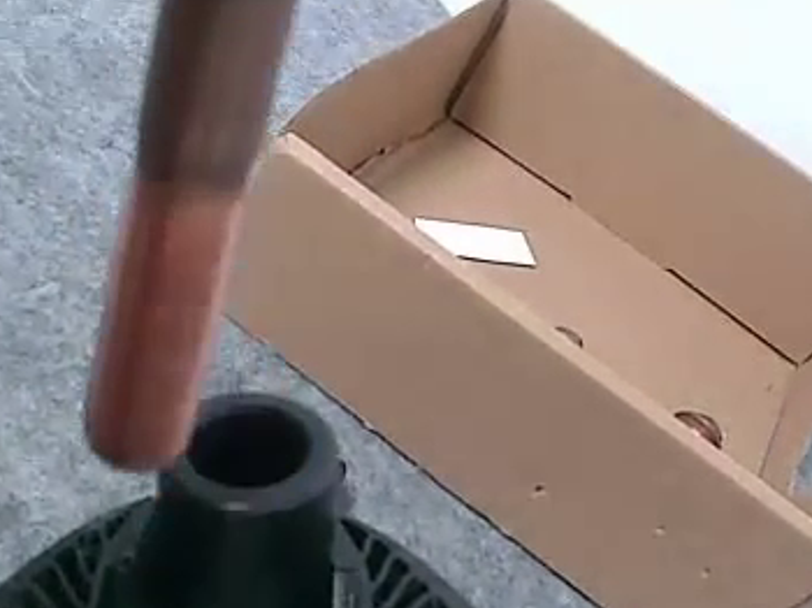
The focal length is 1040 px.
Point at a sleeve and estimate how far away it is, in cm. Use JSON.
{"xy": [244, 530], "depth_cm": 10.5}
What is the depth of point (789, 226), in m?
0.41
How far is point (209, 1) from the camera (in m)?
0.08
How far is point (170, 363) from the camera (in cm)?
8.8
